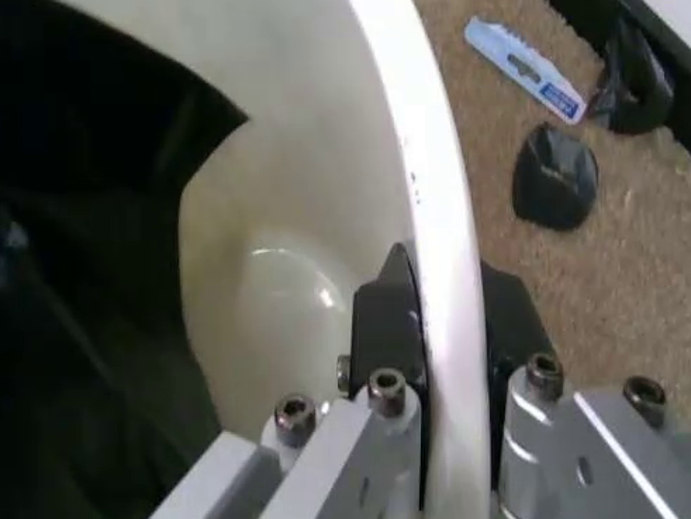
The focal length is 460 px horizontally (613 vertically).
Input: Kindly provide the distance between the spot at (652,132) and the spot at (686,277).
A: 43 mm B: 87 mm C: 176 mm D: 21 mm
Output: B
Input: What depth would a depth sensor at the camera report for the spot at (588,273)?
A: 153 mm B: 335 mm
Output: B
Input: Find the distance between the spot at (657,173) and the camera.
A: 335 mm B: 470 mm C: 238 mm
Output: A
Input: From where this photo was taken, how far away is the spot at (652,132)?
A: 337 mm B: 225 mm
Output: A
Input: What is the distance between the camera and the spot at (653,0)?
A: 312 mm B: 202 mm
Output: A
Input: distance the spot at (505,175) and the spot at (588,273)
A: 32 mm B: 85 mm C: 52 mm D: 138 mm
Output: B
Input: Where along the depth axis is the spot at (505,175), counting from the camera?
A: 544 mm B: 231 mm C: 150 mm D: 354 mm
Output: D
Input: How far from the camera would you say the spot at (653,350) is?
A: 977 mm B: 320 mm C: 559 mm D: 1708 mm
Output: B
